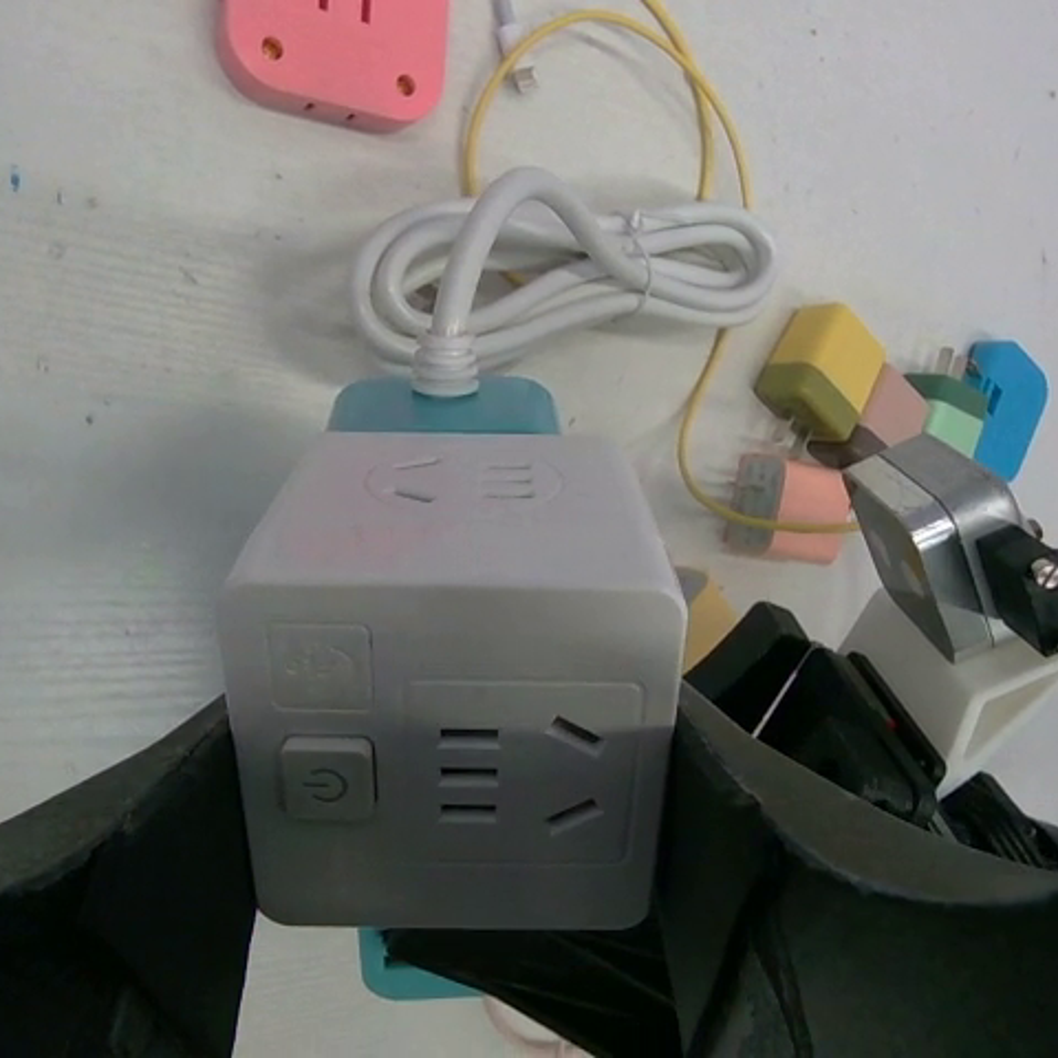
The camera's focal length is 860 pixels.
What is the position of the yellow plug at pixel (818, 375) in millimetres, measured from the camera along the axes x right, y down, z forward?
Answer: [124, -65, 346]
